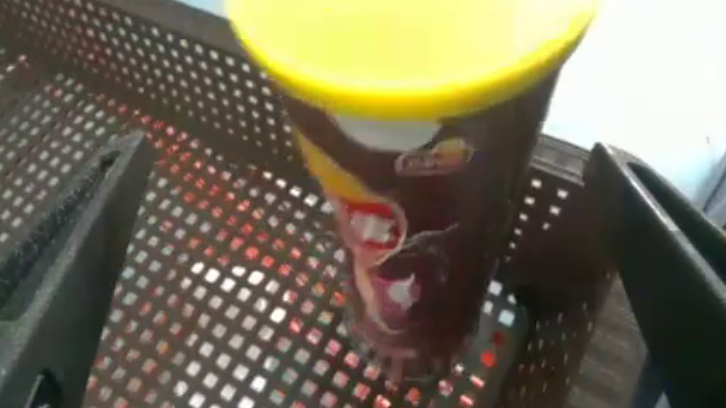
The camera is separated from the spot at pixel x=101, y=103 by 15.5 inches.
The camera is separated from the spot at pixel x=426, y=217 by 5.4 inches.
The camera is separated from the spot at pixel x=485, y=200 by 5.5 inches.
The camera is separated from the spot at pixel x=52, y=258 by 3.5 inches.
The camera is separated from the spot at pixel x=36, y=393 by 3.0 inches.
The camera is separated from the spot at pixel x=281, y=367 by 11.9 inches.
